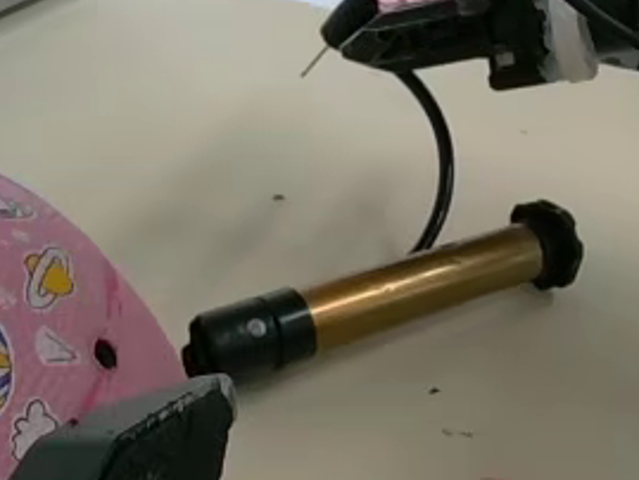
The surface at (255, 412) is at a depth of 0.367 metres.
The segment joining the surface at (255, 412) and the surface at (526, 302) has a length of 0.140 metres.
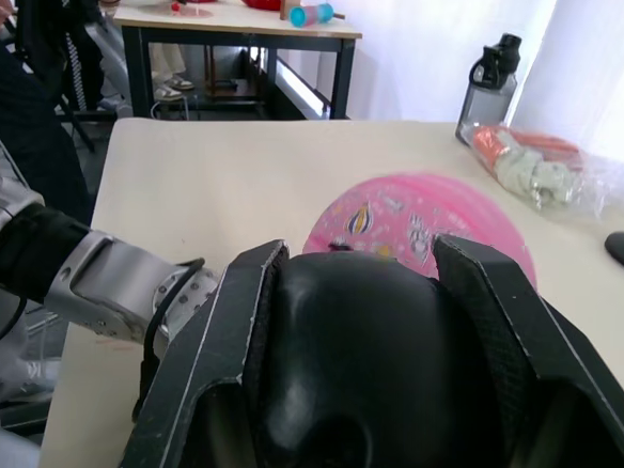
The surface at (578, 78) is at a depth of 0.790 metres.
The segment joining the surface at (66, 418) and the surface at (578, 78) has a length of 0.961 metres.
